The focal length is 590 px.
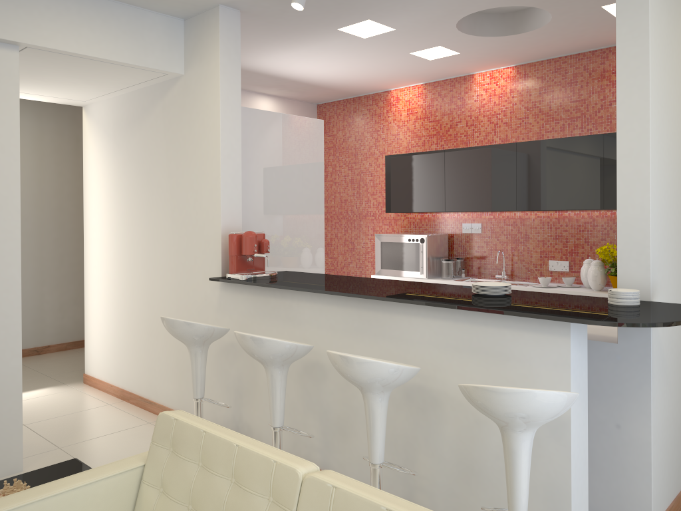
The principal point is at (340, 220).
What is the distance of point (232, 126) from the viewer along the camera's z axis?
14.3 ft

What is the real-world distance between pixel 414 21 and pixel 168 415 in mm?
3649

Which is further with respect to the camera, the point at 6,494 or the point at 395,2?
the point at 395,2

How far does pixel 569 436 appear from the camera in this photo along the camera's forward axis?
8.36ft

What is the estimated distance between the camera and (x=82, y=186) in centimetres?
754

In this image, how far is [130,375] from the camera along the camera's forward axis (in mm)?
5248

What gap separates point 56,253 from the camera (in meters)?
7.30

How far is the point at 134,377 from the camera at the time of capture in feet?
17.0

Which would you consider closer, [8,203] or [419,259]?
[8,203]

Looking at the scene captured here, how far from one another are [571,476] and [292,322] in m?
1.84

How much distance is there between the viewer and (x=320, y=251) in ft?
17.3

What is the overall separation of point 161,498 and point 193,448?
0.23 m

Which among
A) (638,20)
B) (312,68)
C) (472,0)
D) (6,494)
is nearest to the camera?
(6,494)

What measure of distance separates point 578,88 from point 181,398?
4.51 m

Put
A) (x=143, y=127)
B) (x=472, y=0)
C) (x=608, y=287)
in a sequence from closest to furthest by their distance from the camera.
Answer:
1. (x=472, y=0)
2. (x=143, y=127)
3. (x=608, y=287)

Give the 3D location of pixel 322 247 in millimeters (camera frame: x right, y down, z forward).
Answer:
(-164, 244, 5289)

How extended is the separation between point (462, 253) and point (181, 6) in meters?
3.83

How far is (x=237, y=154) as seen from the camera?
4.40m

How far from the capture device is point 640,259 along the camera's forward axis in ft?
9.61

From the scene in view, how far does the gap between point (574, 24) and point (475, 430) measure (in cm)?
349

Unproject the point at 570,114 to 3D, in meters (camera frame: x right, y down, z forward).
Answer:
(2.21, -1.02, 5.66)

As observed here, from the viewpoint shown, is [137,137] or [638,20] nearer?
[638,20]

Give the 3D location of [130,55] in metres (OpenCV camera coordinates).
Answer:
(-1.53, -1.20, 4.28)
